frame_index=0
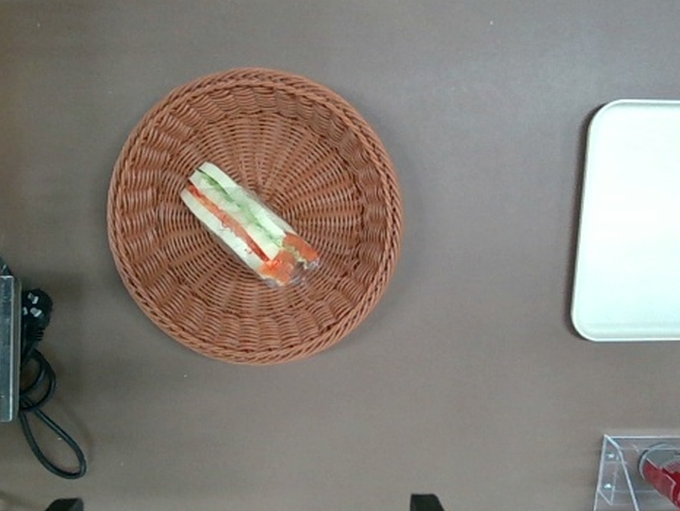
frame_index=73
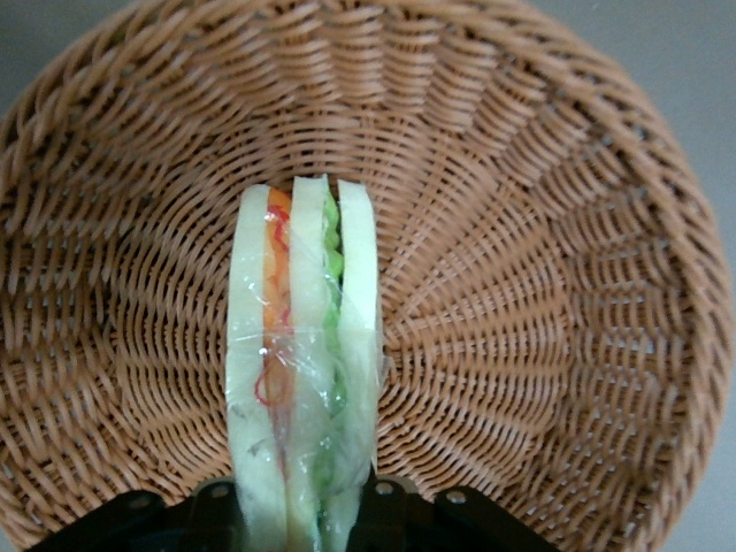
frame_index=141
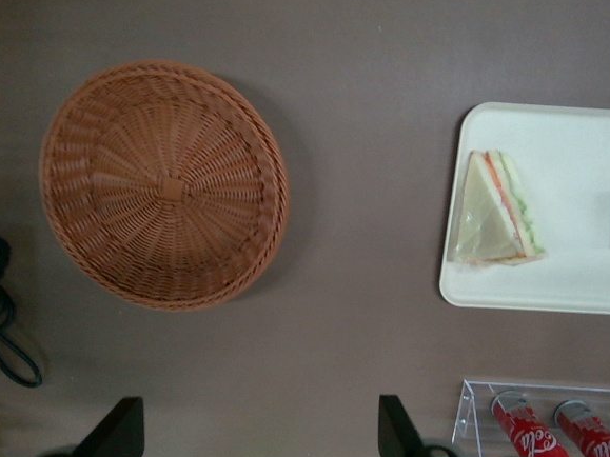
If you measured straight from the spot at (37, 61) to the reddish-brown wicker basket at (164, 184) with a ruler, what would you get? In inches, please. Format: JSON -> {"estimate_in": 8.2}
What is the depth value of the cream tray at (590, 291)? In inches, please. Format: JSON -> {"estimate_in": 21.4}
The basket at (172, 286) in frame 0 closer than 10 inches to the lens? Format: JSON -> {"estimate": false}
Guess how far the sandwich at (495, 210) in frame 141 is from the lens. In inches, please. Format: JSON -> {"estimate_in": 20.6}
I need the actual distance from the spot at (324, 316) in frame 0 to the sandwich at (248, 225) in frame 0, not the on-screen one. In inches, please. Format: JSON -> {"estimate_in": 5.7}
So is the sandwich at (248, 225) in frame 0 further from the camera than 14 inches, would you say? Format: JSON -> {"estimate": true}
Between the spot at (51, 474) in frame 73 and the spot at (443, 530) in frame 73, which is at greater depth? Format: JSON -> {"estimate": "spot at (51, 474) in frame 73"}
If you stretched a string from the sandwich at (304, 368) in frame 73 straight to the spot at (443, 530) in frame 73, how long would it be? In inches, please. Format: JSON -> {"estimate_in": 2.2}
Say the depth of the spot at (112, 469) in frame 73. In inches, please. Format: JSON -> {"estimate_in": 8.1}
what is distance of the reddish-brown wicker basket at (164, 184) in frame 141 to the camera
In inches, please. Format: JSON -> {"estimate_in": 20.6}
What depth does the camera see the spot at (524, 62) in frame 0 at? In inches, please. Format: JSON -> {"estimate_in": 23.8}
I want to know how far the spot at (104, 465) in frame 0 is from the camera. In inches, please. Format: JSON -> {"estimate_in": 25.9}
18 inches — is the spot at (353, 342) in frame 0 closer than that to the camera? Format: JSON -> {"estimate": false}
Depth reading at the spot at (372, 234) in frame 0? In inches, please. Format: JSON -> {"estimate_in": 23.3}
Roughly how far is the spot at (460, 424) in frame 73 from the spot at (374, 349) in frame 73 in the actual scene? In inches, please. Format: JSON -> {"estimate_in": 4.0}
